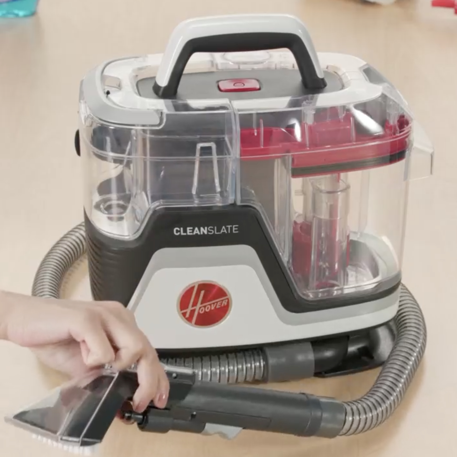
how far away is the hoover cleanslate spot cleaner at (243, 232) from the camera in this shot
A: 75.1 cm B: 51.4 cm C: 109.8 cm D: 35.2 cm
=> C
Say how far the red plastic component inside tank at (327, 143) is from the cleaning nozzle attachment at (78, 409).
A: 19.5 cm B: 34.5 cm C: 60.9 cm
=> B
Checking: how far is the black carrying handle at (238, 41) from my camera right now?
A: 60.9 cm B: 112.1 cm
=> B
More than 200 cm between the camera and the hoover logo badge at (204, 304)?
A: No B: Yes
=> A
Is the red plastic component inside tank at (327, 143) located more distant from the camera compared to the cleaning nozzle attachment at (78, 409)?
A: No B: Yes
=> B
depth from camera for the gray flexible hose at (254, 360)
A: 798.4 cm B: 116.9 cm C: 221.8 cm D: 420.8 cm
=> B
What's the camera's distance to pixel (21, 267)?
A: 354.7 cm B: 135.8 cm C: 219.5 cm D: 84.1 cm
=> B
